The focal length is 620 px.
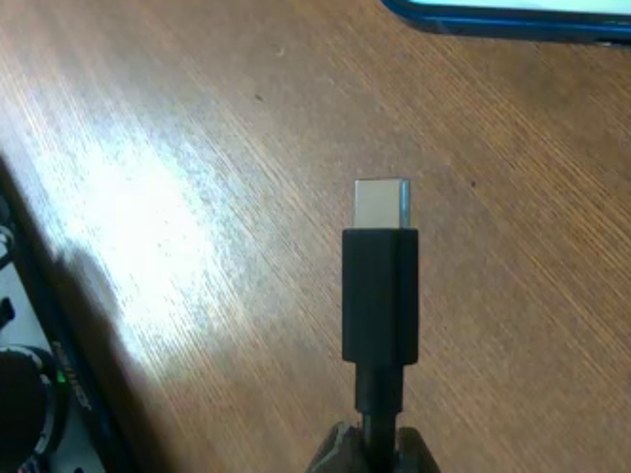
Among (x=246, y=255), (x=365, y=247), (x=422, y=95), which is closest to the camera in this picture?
(x=365, y=247)

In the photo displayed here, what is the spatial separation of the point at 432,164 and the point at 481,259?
0.06m

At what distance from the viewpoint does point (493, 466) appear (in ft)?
0.84

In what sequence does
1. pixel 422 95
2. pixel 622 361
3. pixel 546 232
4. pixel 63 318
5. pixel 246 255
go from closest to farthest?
1. pixel 622 361
2. pixel 546 232
3. pixel 422 95
4. pixel 246 255
5. pixel 63 318

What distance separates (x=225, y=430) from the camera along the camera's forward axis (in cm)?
31.8

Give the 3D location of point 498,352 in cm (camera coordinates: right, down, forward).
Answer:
(8.2, 5.1, 26.6)

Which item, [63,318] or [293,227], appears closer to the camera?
[293,227]

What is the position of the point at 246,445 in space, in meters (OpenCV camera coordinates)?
(-0.033, 0.103, 0.310)

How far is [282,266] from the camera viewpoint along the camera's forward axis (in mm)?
326

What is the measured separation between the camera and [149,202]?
14.87 inches

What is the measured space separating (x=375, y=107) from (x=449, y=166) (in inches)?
2.17

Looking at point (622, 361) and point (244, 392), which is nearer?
point (622, 361)

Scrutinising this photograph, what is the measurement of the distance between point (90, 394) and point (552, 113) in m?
0.28

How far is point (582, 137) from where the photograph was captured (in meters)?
0.27

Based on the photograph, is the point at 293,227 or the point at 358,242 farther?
the point at 293,227

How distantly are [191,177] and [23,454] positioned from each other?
0.17m

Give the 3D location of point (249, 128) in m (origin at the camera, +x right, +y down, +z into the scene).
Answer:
(-0.036, -0.062, 0.358)

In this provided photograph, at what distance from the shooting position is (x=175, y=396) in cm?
33.6

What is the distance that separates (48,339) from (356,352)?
302 millimetres

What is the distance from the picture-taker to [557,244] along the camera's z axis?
26.6 centimetres

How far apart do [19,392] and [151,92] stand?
0.625 ft

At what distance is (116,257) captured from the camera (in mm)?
378

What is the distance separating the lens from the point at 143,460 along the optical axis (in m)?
0.34
